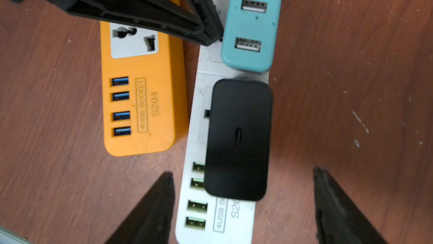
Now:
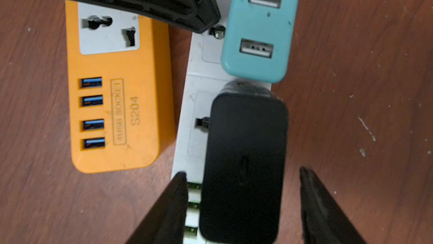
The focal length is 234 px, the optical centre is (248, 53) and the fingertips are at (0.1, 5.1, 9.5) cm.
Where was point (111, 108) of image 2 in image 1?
[136, 102]
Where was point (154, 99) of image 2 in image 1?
[170, 93]
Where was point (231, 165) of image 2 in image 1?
[228, 135]
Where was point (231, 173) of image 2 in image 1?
[228, 141]
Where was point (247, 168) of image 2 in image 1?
[240, 137]
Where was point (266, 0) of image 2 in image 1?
[255, 7]
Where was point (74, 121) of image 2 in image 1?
[106, 112]
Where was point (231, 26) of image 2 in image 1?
[228, 28]
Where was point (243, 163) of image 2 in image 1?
[237, 133]
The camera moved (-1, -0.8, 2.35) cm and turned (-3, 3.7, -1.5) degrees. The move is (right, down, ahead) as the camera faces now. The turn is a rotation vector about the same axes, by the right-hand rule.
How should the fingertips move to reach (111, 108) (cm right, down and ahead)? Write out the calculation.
Match in image 1: (136, 102)
Lens distortion: small
Corrected for the turn = (136, 102) rotated by (3, -3.7, 1.5) degrees = (117, 88)
Disparity in y = 88 - 108 = -20 px
Pixels from centre = 88 - 53 = 35 px
Depth = (focal length * move down - pixels from centre * move ahead) / disparity = (234 * (-0.8) - 35 * 2.35) / (-20) = (-187.2 - 82.25) / (-20) = -269.45 / (-20) = 13.5 cm
Right of the camera ~ -7.9 cm
Down from the camera ~ 3.0 cm
From the fingertips = (right, down, depth) - fingertips = (-7.9, 3.0, 13.5) - (0.1, 5.1, 9.5) = (-8.0, -2.1, 4.0) cm
Between the fingers? no
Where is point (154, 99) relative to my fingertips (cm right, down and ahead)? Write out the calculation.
Match in image 1: (170, 93)
Lens distortion: small
Corrected for the turn = (170, 93) rotated by (3, -3.7, 1.5) degrees = (153, 79)
Disparity in y = 79 - 99 = -20 px
Pixels from centre = 79 - 53 = 26 px
Depth = (focal length * move down - pixels from centre * move ahead) / disparity = (234 * (-0.8) - 26 * 2.35) / (-20) = (-187.2 - 61.1) / (-20) = -248.3 / (-20) = 12.4 cm
Right of the camera ~ -4.9 cm
Down from the camera ~ 2.3 cm
From the fingertips = (right, down, depth) - fingertips = (-4.9, 2.3, 12.4) - (0.1, 5.1, 9.5) = (-5.0, -2.8, 2.9) cm
Between the fingers? no
